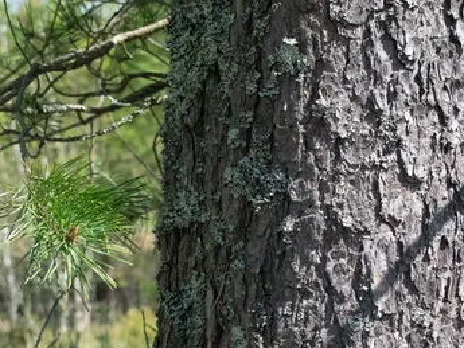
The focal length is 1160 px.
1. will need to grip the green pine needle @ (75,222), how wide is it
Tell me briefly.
Best guess: 110 millimeters.
